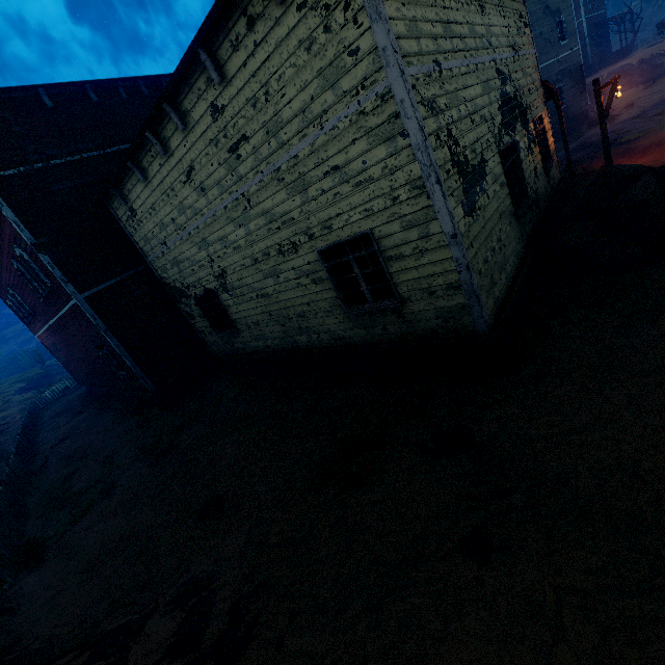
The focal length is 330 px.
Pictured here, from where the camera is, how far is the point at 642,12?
44562 millimetres

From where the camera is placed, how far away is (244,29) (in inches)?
197

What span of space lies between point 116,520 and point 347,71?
10.2 metres

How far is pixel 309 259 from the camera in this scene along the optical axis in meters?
6.96

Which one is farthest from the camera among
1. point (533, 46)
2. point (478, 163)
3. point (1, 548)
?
point (533, 46)

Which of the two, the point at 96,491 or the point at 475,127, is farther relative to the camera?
the point at 96,491

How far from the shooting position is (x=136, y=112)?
42.0ft

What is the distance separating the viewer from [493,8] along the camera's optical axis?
7.51 meters

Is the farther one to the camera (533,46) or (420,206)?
(533,46)

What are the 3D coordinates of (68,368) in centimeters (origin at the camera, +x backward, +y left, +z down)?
(-2219, 1765, 239)

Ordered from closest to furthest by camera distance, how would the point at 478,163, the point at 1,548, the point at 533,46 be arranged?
the point at 478,163
the point at 1,548
the point at 533,46

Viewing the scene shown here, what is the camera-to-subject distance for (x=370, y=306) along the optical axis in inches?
263

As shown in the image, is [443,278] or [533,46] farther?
[533,46]

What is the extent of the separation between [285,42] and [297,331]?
5.72m

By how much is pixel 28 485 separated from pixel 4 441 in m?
13.5

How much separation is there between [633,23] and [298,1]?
2131 inches

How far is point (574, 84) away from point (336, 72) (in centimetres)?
3095

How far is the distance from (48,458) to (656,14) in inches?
2974

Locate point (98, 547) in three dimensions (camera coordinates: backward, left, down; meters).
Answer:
(-7.32, 5.16, 4.72)

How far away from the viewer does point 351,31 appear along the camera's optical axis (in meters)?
4.25

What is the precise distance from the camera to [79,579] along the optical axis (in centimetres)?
667

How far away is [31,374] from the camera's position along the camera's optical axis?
142 ft

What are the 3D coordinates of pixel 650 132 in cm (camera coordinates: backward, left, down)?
(-1519, -1455, -914)
